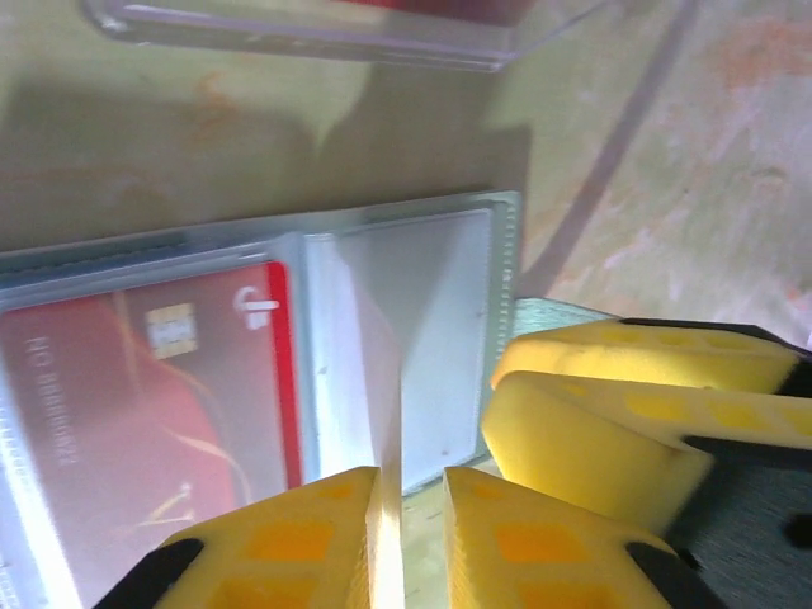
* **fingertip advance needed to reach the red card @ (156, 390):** 1 centimetre
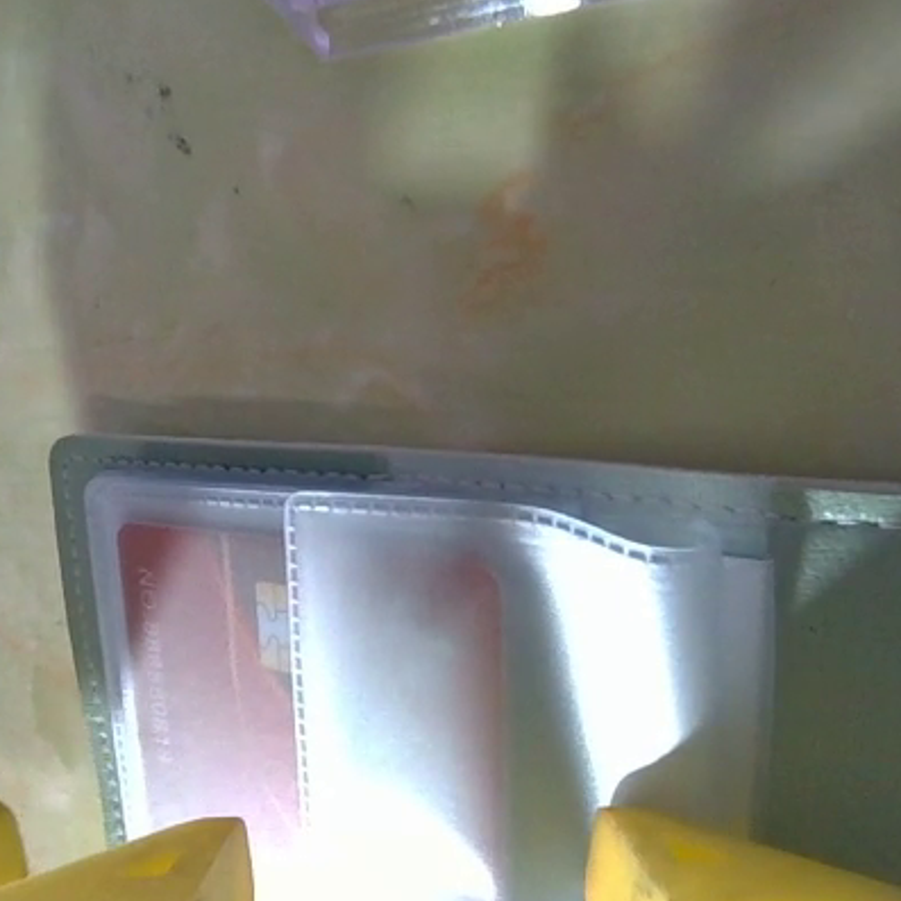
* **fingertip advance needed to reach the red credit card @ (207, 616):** 3 centimetres
